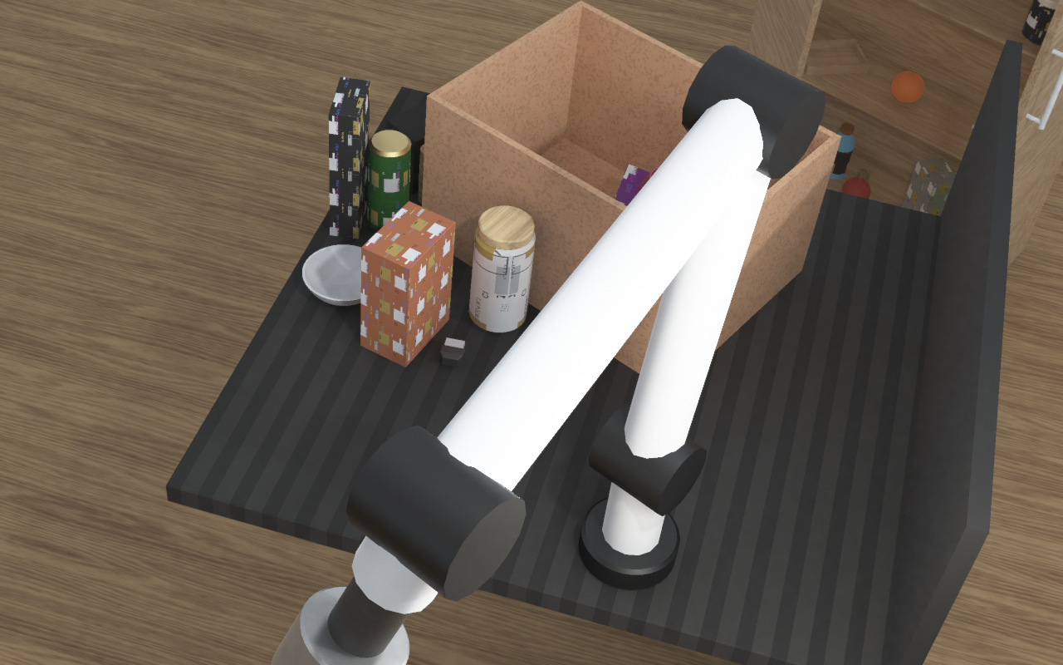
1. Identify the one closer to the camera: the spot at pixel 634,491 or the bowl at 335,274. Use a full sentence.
Looking at the spot at pixel 634,491 and the bowl at 335,274, the camera sits closer to the spot at pixel 634,491.
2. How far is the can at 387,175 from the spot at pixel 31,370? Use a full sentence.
From the can at 387,175 to the spot at pixel 31,370 it is 125 cm.
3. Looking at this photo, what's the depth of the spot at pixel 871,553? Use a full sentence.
The z-distance from the camera to the spot at pixel 871,553 is 162 cm.
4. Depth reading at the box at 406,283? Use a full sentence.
The depth of the box at 406,283 is 166 cm.
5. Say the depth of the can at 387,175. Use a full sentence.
The estimated depth of the can at 387,175 from the camera is 184 cm.
